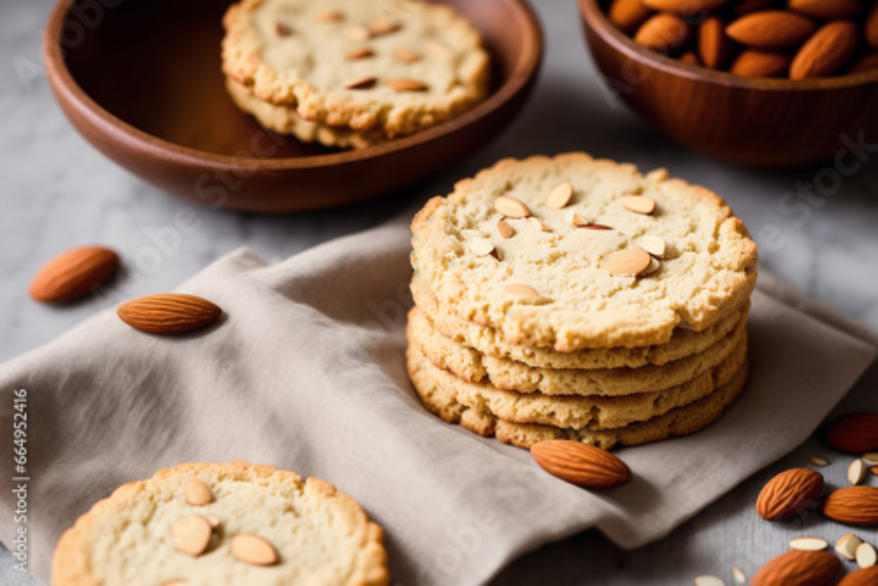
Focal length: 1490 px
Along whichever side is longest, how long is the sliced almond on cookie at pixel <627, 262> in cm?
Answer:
1.1
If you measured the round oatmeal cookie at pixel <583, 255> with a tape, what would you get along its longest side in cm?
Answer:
7.6
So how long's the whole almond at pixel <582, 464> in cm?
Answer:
2.2
